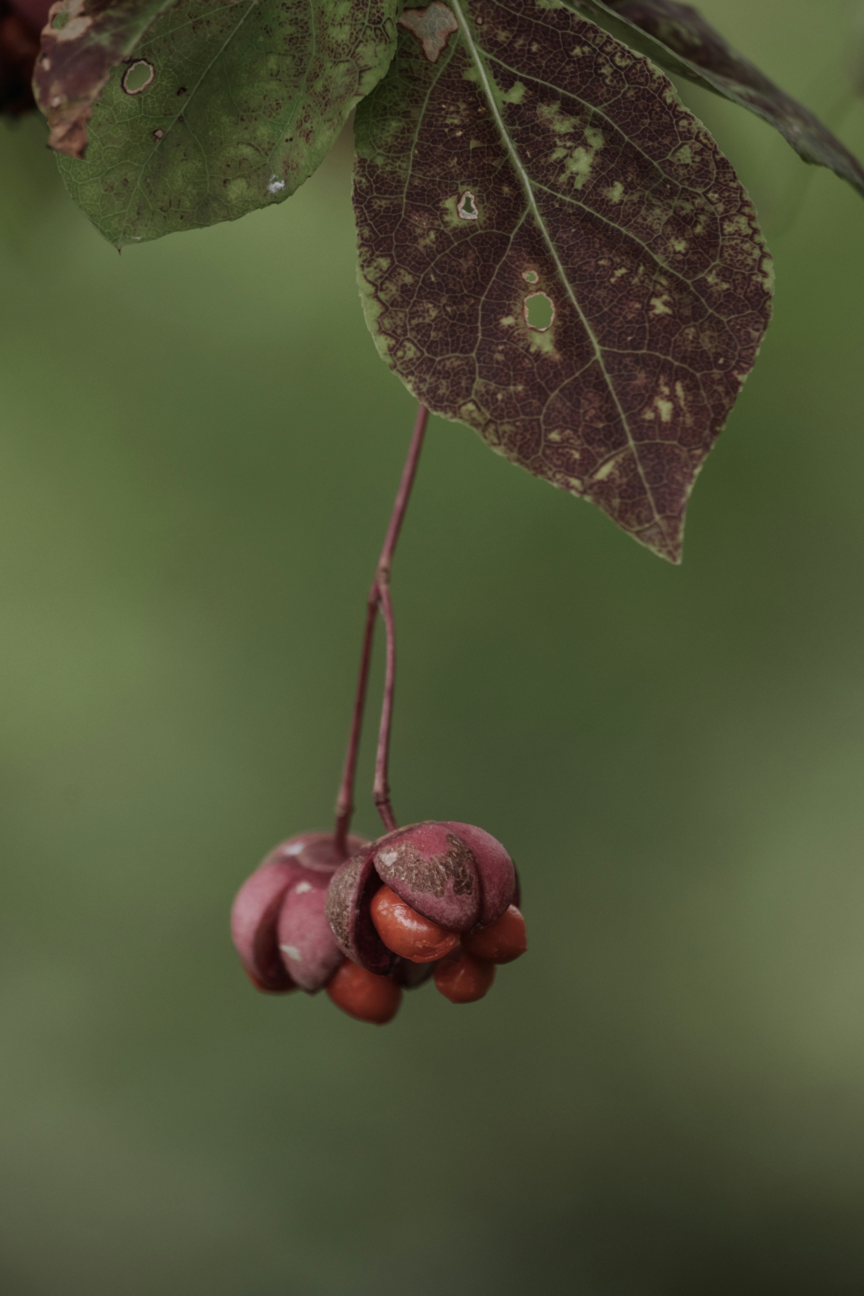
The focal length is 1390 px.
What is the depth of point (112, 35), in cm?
6.4
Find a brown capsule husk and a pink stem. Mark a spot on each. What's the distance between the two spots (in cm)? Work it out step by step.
Brown capsule husk: at (356, 914), depth ≈ 8.4 cm
Pink stem: at (390, 673), depth ≈ 8.9 cm
Difference across the image ≈ 1.5 cm
Depth difference = 8.9 - 8.4 = 0.5 cm
Straight-line distance = √(difference across the image² + depth difference²) = √(1.5² + 0.5²) = 1.6 cm
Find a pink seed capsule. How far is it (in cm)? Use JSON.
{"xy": [271, 901], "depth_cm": 9.5}
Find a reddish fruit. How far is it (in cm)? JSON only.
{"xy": [422, 883], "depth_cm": 8.2}
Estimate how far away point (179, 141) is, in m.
0.07
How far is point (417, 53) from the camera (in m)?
0.07
